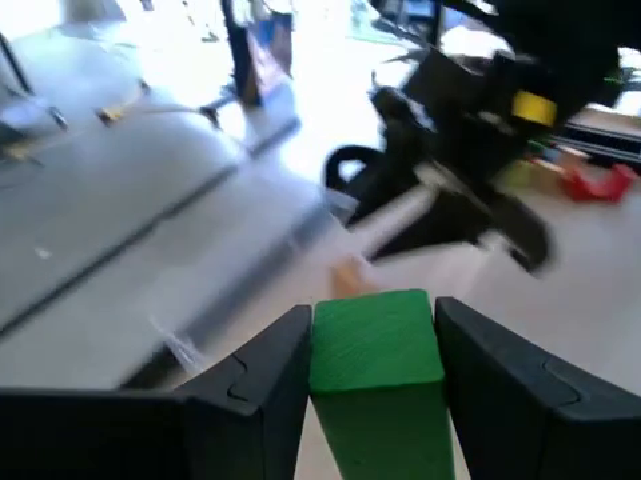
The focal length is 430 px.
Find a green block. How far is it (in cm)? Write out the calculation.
Location: (375, 367)
Edge pixels: (312, 398), (442, 383)
Size in pixels = √((442 − 312)² + (398 − 383)²) = 131 px
Real size ≈ 2.7 cm
Depth = focal length × real size / size in pixels = 430 × 2.7 / 131 = 8.9 cm
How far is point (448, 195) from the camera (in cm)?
28.0
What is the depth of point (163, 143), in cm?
257.5
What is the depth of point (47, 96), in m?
3.209
